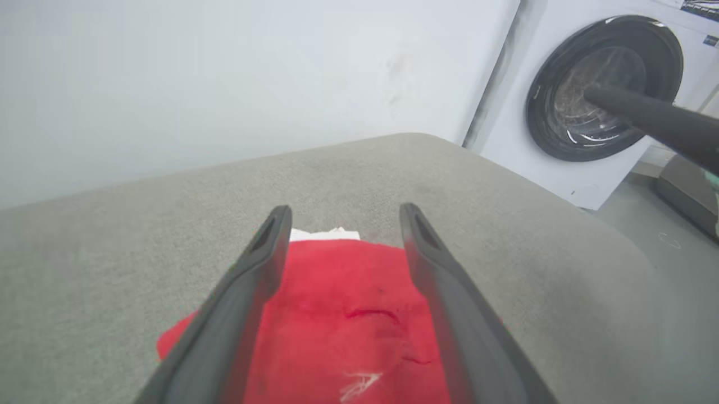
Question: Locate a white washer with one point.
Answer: (561, 180)

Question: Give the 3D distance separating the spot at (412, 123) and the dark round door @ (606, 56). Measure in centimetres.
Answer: 78.6

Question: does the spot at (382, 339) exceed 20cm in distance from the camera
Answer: No.

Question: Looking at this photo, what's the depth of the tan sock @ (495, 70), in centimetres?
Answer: Not in frame.

